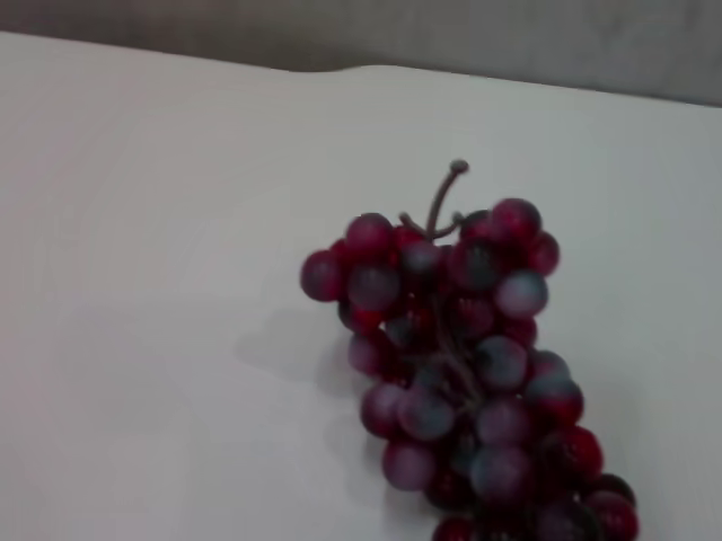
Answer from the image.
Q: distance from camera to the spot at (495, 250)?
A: Close to 228 millimetres.
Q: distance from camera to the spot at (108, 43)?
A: Close to 500 millimetres.
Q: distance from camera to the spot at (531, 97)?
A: Close to 437 millimetres.
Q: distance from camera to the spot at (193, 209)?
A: Close to 346 millimetres.
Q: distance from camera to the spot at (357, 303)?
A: Close to 232 millimetres.
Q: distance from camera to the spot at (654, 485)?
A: Close to 249 millimetres.
